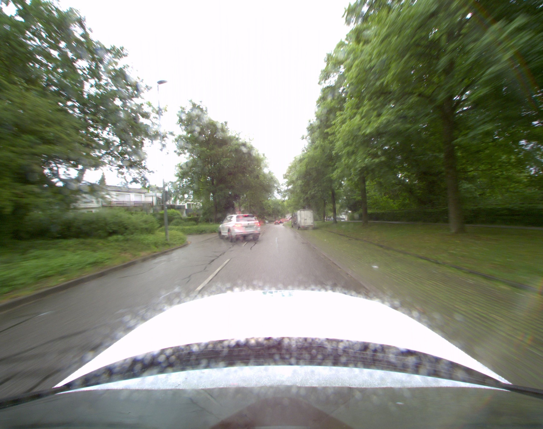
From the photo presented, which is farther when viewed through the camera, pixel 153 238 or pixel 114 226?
pixel 153 238

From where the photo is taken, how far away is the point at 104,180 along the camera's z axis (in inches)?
313

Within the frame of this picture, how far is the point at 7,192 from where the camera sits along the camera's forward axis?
218 inches

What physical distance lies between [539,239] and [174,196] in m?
30.0

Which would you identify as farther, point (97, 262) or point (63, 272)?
point (97, 262)

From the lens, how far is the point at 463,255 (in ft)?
18.6

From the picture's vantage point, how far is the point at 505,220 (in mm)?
10825

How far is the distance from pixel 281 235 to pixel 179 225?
15437 millimetres

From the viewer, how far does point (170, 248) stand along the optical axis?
1019 cm

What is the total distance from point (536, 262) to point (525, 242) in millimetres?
2154

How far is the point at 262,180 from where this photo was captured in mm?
30095

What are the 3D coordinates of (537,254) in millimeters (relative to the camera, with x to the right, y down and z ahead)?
(6161, 946, 4773)

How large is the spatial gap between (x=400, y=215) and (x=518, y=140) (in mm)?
9433

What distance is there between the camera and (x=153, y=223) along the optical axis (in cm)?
1263

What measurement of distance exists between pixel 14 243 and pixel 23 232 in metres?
1.20

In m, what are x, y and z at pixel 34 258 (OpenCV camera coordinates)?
(-6.64, 1.23, 5.61)

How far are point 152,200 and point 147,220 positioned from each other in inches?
1318

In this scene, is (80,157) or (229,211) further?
(229,211)

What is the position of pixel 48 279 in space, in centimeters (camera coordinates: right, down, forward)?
(-569, 165, 509)

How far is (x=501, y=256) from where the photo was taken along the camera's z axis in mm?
4991

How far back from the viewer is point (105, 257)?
6926mm

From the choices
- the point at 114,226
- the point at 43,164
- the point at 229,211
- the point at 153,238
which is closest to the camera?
the point at 43,164

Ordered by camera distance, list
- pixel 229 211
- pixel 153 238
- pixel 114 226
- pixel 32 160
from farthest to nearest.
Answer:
pixel 229 211, pixel 153 238, pixel 114 226, pixel 32 160
